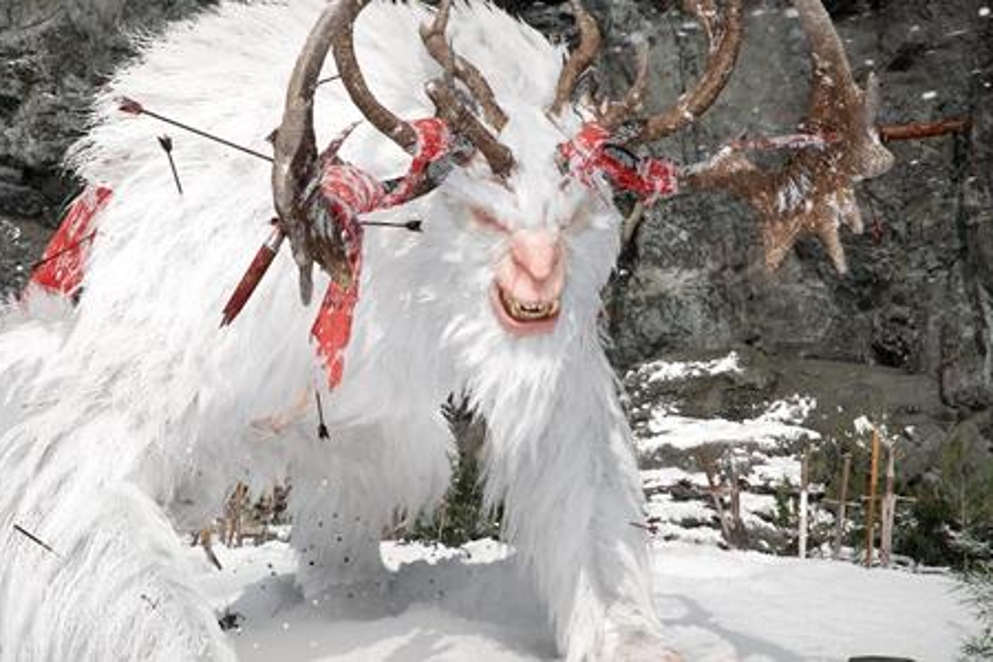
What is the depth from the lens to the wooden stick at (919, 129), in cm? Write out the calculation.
Edge pixels: (879, 134), (969, 124)
True span across the view ≈ 17.3 cm
Span in the image = √((969 - 879)² + (134 - 124)²) = 91 px
Focal length ≈ 1160 px
Depth = focal length × true span / span in the image = 1160 × 17.3 / 91 = 220.5 cm
